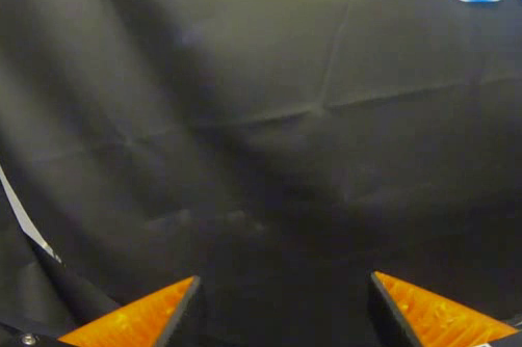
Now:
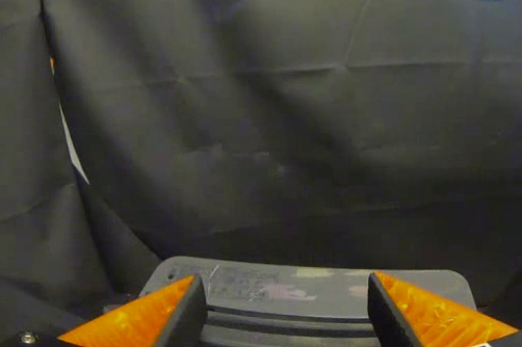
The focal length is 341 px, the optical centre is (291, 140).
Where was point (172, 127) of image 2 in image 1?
[129, 193]
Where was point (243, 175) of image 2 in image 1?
[219, 237]
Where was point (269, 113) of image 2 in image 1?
[238, 168]
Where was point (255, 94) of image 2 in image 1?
[218, 147]
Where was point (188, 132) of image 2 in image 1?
[148, 197]
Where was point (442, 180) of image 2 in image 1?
[443, 217]
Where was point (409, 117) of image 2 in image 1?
[401, 156]
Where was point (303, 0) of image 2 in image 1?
[262, 29]
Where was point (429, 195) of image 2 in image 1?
[430, 234]
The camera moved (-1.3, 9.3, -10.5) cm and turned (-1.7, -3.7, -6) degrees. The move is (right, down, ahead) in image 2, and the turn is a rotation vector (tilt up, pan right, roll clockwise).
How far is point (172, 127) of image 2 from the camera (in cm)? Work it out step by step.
In image 1: (129, 193)
Lens distortion: too large to triangulate
Depth: about 67.2 cm
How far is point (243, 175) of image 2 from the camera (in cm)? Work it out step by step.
In image 1: (219, 237)
Lens distortion: too large to triangulate
Depth: about 73.8 cm
